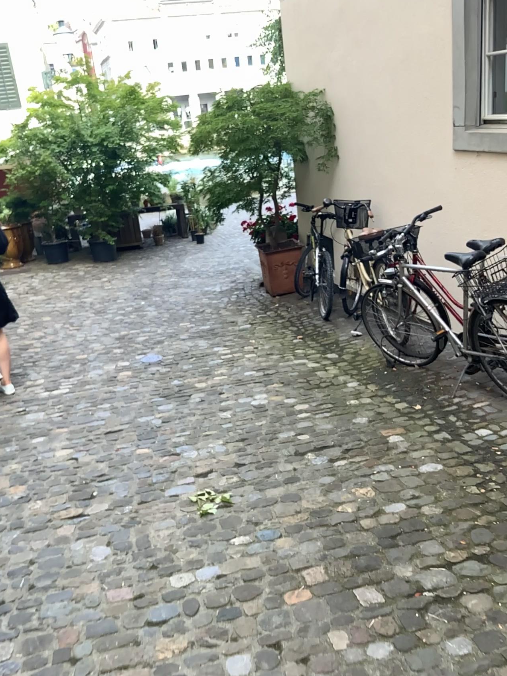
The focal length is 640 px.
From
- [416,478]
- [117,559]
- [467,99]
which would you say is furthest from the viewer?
[467,99]

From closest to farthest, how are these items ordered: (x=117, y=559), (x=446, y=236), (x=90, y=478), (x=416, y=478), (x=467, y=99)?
(x=117, y=559), (x=416, y=478), (x=90, y=478), (x=467, y=99), (x=446, y=236)

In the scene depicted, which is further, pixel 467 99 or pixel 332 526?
pixel 467 99

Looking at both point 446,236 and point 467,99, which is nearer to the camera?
point 467,99

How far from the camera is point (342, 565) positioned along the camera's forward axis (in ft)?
8.01

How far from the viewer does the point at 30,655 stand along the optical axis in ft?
7.02

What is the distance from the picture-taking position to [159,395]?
4576mm

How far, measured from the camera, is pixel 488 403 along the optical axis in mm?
3799

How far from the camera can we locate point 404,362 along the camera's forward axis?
4586mm

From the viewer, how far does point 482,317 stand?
3.80 meters

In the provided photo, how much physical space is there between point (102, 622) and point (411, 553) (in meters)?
1.17

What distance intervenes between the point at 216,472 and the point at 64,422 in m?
1.40

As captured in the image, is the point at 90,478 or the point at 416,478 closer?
the point at 416,478

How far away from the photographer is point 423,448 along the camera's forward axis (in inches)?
132

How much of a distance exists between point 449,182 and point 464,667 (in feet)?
11.8

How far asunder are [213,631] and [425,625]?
0.70 metres

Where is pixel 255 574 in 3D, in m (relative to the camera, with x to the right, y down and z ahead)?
(0.01, 0.90, 2.44)

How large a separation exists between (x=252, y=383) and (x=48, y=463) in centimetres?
158

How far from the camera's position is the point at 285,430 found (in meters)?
3.77

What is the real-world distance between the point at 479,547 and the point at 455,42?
11.0 ft

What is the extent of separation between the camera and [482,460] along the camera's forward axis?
313 centimetres

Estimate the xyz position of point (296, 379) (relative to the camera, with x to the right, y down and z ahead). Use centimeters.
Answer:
(31, 30, 460)

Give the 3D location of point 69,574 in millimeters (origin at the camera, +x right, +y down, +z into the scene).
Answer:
(-733, 944, 2569)
